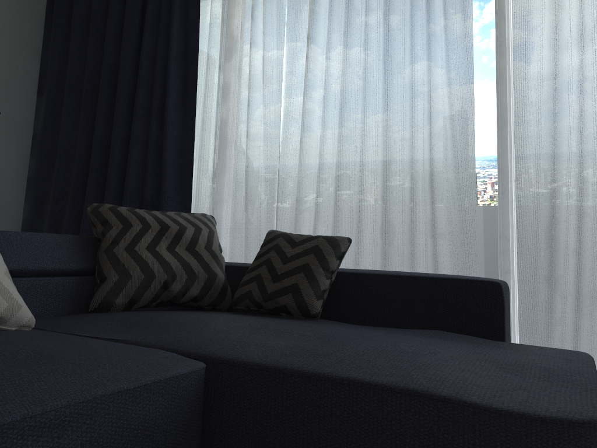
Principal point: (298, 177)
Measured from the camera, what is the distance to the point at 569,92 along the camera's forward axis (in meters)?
2.36

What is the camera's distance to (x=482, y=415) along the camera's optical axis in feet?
3.25

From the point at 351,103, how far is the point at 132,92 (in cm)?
165

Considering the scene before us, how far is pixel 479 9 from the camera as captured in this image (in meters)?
2.73

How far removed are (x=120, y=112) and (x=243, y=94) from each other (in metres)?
0.95

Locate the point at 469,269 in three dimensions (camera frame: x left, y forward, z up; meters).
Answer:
(-0.81, 2.46, -0.44)

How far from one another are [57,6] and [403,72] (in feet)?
9.53

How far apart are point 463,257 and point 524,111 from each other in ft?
2.43

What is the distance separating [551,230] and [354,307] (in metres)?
0.95

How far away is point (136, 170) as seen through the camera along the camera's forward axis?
3455 mm

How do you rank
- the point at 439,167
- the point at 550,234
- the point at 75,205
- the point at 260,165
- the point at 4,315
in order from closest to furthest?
the point at 4,315, the point at 550,234, the point at 439,167, the point at 260,165, the point at 75,205

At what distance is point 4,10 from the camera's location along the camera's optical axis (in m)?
3.88

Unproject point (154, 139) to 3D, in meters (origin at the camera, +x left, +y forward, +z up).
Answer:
(0.96, 3.43, 0.26)

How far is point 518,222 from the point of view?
2338 millimetres

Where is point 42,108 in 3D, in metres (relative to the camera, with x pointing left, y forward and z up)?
(2.00, 4.02, 0.54)

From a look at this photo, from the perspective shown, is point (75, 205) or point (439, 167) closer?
point (439, 167)

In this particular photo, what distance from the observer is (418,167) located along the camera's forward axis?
266cm

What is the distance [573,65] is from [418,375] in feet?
6.03

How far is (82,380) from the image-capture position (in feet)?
3.32

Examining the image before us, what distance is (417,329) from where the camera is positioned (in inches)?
68.5

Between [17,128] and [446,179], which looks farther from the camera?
[17,128]

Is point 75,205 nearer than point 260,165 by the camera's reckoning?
No

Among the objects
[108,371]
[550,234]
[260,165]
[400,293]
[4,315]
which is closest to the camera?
[108,371]
